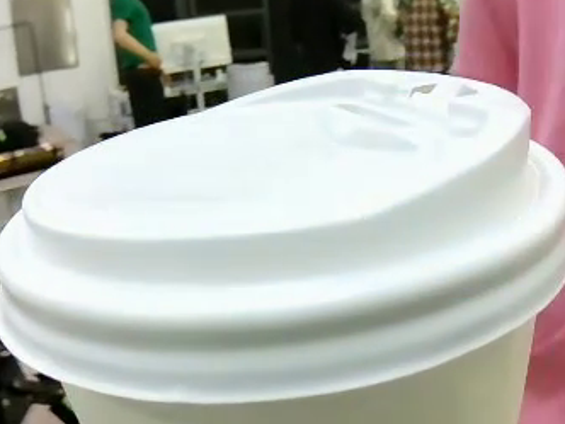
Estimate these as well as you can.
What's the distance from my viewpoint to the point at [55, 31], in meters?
5.840
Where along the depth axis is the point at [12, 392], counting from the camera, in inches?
19.2
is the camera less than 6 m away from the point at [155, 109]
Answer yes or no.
yes
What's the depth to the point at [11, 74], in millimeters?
5734
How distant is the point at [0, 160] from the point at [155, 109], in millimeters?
2491
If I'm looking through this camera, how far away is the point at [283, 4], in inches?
262.8
